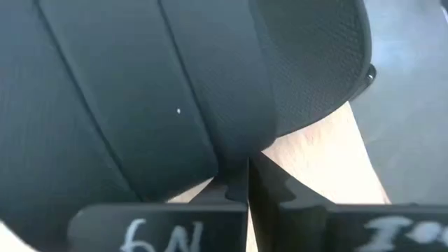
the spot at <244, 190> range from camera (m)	0.066
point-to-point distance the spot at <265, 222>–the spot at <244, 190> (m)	0.015
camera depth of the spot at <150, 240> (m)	0.036
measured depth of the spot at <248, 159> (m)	0.089
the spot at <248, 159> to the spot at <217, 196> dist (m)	0.030
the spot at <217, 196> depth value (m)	0.062
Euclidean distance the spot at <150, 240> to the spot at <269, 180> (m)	0.044
